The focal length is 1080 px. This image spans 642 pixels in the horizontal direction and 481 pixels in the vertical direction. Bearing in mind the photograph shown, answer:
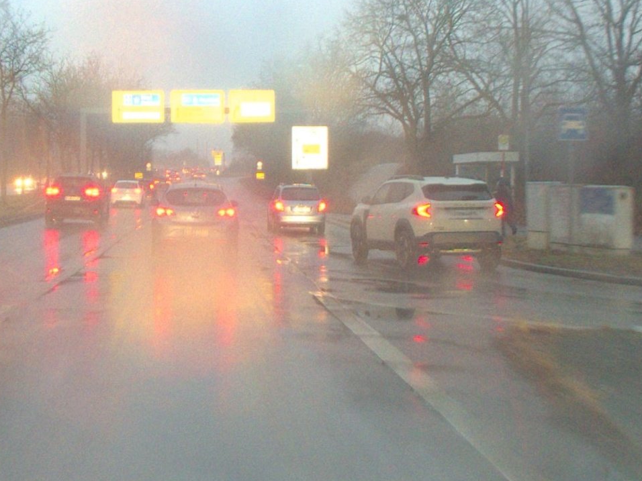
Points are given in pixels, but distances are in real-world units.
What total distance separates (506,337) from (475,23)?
26990mm

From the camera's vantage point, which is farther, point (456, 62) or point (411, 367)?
point (456, 62)

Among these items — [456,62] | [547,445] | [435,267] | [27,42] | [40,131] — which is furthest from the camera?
[40,131]

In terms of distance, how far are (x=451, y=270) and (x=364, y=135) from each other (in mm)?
54749

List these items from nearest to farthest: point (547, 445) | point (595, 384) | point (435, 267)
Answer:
1. point (547, 445)
2. point (595, 384)
3. point (435, 267)

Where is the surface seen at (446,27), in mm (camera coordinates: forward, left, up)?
(47830, -5492, 8926)

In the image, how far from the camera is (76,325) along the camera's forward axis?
71030 mm

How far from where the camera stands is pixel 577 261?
788 inches

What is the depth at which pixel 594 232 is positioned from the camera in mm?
21113

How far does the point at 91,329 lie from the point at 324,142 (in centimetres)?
1967

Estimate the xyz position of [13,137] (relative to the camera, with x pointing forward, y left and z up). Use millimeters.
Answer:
(69923, 20308, 6422)

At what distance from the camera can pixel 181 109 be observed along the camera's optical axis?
236 ft

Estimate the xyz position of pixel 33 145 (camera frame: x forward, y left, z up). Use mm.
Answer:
(70231, 18990, 5986)

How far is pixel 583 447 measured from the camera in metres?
6.76

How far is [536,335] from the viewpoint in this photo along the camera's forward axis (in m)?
10.5

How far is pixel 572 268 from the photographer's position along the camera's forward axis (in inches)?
751

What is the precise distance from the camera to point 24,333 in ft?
34.8

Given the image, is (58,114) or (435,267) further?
(58,114)

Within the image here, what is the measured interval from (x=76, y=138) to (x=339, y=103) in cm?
1778

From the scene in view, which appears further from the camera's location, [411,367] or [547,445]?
[411,367]

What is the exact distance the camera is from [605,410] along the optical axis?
7.42 meters

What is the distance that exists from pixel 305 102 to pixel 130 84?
11776 mm

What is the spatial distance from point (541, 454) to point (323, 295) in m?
66.8
